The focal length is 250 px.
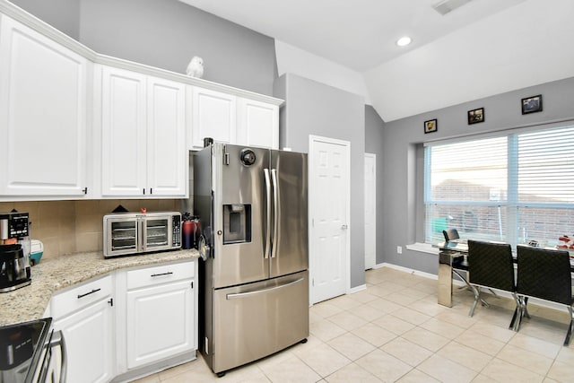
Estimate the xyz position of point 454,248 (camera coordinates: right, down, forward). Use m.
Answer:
(2.18, 0.74, 3.29)

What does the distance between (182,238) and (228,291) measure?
2.20 ft

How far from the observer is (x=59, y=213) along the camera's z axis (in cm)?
211

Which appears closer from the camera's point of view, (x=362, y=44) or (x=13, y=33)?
(x=13, y=33)

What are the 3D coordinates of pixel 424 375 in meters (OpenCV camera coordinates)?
(1.12, 1.49, 2.05)

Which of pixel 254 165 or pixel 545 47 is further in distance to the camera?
pixel 545 47

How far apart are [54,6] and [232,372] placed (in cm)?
335

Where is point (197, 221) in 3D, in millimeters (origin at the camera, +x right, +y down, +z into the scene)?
(-842, 279, 2391)

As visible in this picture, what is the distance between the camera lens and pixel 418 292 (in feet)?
12.3

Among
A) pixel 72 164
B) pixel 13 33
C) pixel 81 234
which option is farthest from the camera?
pixel 81 234

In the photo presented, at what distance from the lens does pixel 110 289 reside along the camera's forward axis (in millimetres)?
1854

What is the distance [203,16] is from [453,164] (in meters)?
4.32

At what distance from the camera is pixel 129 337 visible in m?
1.92

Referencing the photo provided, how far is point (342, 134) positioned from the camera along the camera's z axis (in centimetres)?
366

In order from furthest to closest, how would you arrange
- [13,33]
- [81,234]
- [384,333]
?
1. [384,333]
2. [81,234]
3. [13,33]

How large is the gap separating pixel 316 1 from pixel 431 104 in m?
2.70

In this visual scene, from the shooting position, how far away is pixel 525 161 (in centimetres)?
352

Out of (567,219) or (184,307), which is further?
(567,219)

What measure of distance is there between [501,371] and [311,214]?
88.6 inches

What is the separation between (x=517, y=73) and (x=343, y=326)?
385 cm

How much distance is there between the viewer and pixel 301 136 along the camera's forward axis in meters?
3.24

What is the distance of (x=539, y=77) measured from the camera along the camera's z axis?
126 inches

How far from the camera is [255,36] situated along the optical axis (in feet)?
10.6
